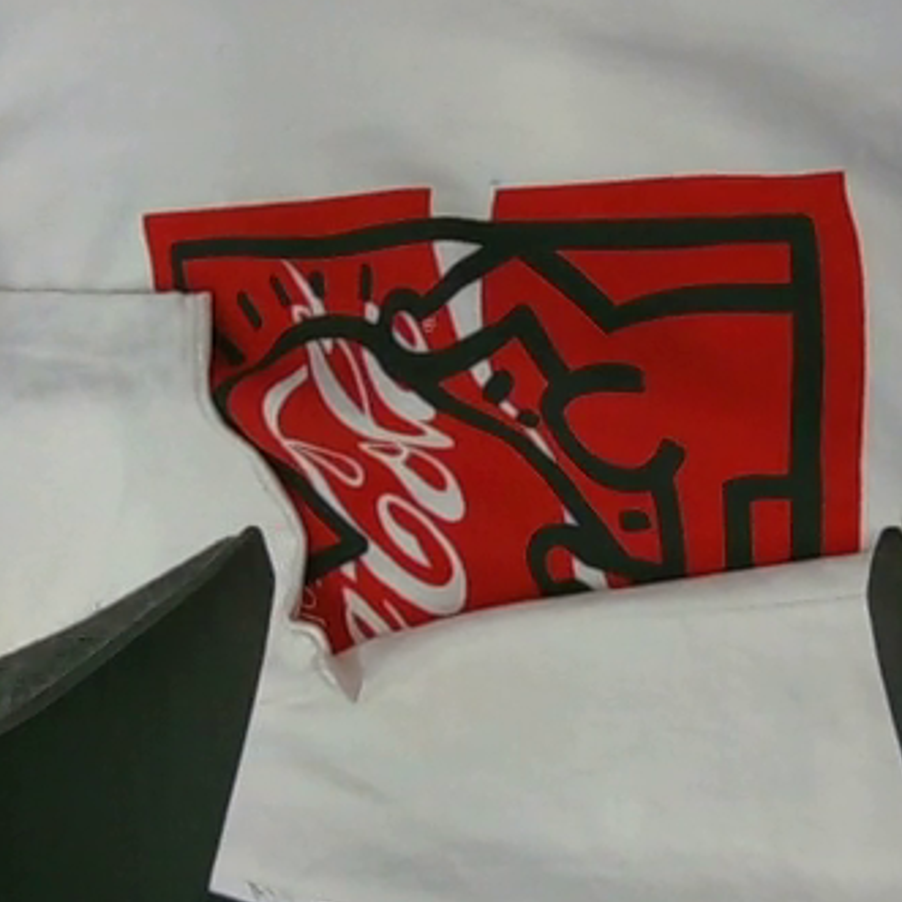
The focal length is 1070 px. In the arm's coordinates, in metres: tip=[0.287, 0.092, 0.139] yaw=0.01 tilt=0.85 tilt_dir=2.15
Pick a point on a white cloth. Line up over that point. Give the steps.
White cloth: pixel (69, 461)
Going straight down, the gripper lands at: (848, 420)
Gap right in the image ≈ -0.317 m
Gap up in the image ≈ -0.045 m
Image right, in the arm's axes = (cos(yaw), sin(yaw)) = (cos(0.01), sin(0.01)) = (1.000, 0.010)
Image up, in the arm's axes = (-sin(yaw), cos(yaw)) = (-0.010, 1.000)
Move = gap right · image right + gap up · image up = -0.317 · (1.000, 0.010) + (-0.045) · (-0.010, 1.000) = (-0.317, -0.048) m
Goal = tip + move = (0.287, 0.092) + (-0.317, -0.048) = (-0.030, 0.044) m
Distance to move = √((-0.317)² + (-0.048)²) = 0.321 m
Lined up already (within 0.02 m)? 0.321 ≥ 0.02, so no
